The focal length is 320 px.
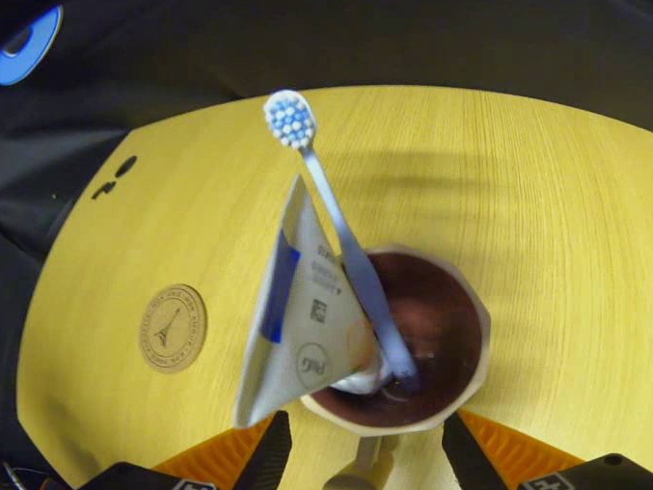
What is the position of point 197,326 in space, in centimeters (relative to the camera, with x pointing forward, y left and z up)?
(24.5, 11.4, -7.6)

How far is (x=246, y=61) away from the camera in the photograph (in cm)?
31.3

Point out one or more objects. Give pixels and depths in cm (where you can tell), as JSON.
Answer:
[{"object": "cup", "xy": [459, 380]}, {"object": "coaster", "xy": [174, 329], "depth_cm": 25.3}, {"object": "desk", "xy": [609, 291], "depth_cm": 15.4}]

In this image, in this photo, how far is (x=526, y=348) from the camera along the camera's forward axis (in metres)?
0.16

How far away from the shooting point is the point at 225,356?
0.23 m

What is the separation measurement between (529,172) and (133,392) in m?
0.44

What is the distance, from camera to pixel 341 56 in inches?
11.29

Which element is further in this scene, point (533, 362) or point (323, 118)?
point (323, 118)

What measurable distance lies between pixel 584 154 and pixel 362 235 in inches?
9.56

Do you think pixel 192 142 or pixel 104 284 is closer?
pixel 104 284

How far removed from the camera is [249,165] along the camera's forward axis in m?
0.33

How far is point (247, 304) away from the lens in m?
0.24

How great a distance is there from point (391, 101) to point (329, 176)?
0.14 m

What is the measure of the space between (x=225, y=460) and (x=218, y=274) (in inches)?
7.96

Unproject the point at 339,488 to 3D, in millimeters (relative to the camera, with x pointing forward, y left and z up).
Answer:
(78, -2, -96)

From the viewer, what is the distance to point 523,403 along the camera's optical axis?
0.466ft

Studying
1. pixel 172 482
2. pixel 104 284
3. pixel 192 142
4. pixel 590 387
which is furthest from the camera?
pixel 192 142

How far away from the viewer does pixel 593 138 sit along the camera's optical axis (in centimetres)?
21.9
